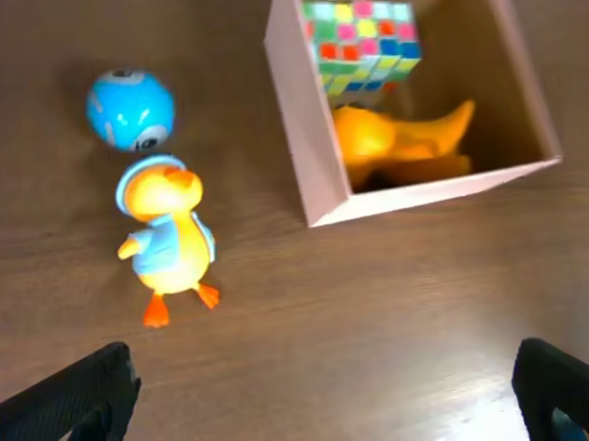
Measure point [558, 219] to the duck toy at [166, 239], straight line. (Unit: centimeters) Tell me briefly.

The actual distance between point [558, 219] and the duck toy at [166, 239] is close to 39.8 cm.

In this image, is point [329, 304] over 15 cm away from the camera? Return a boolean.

True

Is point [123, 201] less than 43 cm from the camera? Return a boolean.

True

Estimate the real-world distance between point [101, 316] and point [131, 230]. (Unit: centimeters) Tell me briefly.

The real-world distance between point [101, 316] and point [131, 230] is approximately 6.8 cm.

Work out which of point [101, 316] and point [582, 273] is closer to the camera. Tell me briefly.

Of point [101, 316] and point [582, 273], the camera is closer to point [101, 316].

